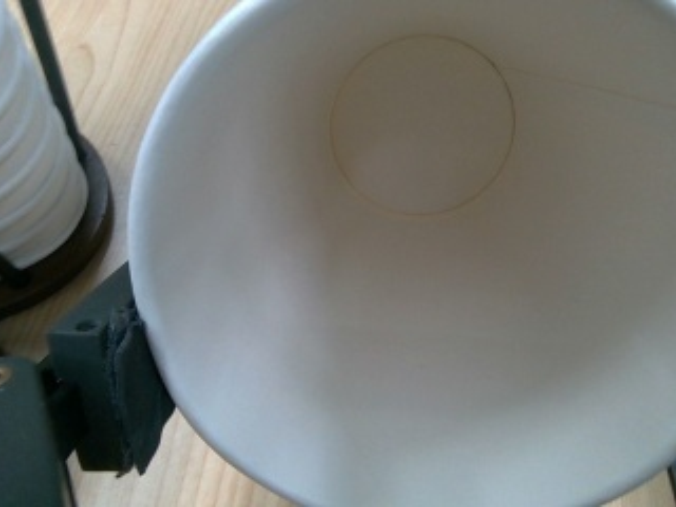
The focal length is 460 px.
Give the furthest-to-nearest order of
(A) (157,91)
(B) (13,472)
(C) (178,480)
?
(A) (157,91) → (C) (178,480) → (B) (13,472)

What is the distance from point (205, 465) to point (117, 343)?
143mm

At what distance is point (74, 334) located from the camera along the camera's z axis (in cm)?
5.4

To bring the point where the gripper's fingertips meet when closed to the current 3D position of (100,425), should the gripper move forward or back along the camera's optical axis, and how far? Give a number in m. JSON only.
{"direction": "back", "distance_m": 0.056}

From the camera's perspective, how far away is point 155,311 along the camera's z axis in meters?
0.062

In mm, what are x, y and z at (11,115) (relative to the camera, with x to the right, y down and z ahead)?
(-102, -43, 144)

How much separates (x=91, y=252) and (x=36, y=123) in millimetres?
63

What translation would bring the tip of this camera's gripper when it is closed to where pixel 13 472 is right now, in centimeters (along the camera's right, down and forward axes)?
(-4.1, 1.2, -7.2)

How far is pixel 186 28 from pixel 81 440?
28.5cm

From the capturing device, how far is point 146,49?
269 millimetres

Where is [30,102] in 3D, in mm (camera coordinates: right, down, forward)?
(-102, -50, 153)

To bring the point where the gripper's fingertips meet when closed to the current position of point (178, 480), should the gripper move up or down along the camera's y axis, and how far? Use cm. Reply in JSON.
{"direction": "down", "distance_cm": 7.9}

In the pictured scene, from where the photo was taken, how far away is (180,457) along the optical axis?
0.179 metres

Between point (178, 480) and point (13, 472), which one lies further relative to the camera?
point (178, 480)

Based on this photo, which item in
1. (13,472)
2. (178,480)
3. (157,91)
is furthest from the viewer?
(157,91)

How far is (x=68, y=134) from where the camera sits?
0.638 ft

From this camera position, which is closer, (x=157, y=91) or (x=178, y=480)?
(x=178, y=480)

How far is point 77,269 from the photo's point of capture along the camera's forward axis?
197mm

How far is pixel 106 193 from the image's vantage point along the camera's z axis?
8.36 inches

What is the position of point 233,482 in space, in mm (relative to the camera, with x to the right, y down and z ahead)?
(-41, 89, 178)

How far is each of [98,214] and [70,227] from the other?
1.4cm

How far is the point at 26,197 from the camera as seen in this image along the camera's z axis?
164 millimetres

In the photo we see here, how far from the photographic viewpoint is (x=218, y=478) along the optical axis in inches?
7.01

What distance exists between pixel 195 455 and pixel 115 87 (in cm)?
19.6

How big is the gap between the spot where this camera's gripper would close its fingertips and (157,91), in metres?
0.207

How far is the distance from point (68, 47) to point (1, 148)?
147mm
